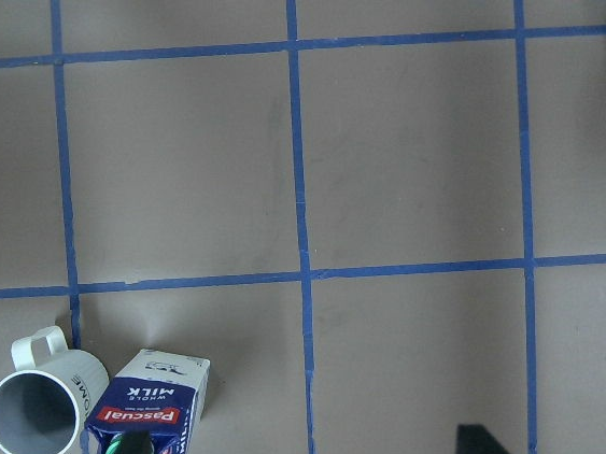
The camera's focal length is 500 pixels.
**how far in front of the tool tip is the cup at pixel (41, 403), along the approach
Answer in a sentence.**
The forward distance from the fingertips along the tool axis to the cup at pixel (41, 403) is 13.5 in.

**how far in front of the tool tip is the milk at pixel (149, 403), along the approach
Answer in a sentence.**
The forward distance from the fingertips along the tool axis to the milk at pixel (149, 403) is 8.7 in.

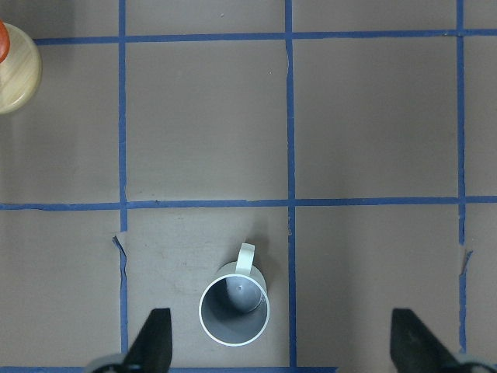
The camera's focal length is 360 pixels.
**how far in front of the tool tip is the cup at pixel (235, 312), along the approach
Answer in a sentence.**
The forward distance from the fingertips along the tool axis to the cup at pixel (235, 312) is 13.1 in.

